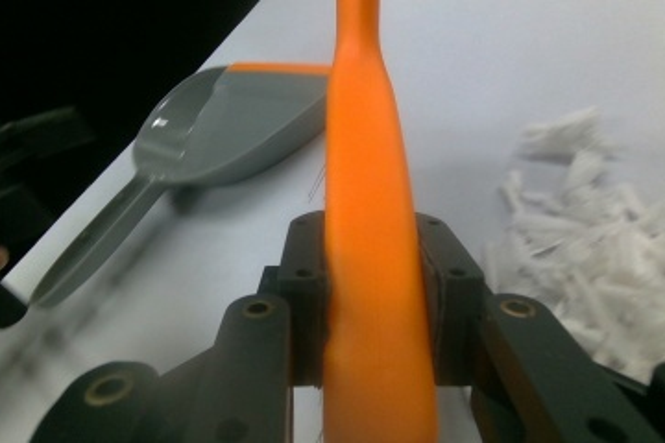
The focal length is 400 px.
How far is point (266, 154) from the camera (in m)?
0.26
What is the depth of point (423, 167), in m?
0.21
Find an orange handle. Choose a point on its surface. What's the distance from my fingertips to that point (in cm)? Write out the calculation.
Where the fingertips would meet: pixel (361, 244), depth: about 11.2 cm
Orange handle: pixel (377, 377), depth: about 7.3 cm
Ahead = object depth - fingertip depth = 7.3 - 11.2 = -3.9 cm
Right of the fingertips: about 0.0 cm
Down from the fingertips: about 2.2 cm
Distance = sqrt(ahead^2 + right^2 + down^2) = sqrt((-3.9)^2 + 0.0^2 + 2.2^2) = 4.5 cm
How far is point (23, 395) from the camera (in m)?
0.26
